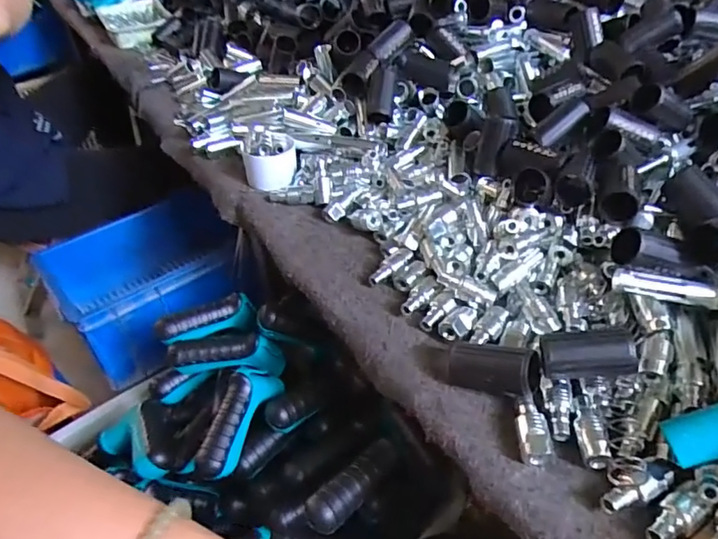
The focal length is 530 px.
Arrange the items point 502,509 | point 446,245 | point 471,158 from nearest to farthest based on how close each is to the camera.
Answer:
point 502,509
point 446,245
point 471,158

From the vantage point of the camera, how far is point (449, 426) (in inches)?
15.75

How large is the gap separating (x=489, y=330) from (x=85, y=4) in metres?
1.262

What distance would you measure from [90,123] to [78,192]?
0.987ft

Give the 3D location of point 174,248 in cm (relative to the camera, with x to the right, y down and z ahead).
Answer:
(-38.5, -4.3, 111.5)

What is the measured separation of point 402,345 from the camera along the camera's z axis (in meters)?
0.460

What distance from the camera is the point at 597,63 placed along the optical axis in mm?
614

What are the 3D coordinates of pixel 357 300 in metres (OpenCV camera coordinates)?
(-0.001, 0.029, 0.502)

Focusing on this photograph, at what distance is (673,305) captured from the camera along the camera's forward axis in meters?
0.426

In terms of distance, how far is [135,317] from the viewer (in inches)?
30.68

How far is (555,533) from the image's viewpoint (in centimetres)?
33.8

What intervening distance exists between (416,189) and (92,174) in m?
0.977

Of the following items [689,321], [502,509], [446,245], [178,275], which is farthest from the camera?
[178,275]

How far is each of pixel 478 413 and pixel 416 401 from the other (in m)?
0.048

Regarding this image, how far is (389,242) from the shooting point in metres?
0.548

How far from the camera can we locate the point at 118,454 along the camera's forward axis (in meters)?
0.622

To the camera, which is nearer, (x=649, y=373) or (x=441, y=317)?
(x=649, y=373)

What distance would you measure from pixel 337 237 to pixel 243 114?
25.9 cm

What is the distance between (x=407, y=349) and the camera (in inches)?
18.05

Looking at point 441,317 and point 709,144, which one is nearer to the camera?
point 441,317

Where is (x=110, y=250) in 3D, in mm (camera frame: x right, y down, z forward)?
(-474, -37, 1018)

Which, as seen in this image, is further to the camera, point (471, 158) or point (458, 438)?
point (471, 158)

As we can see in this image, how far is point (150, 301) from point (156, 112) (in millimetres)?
327
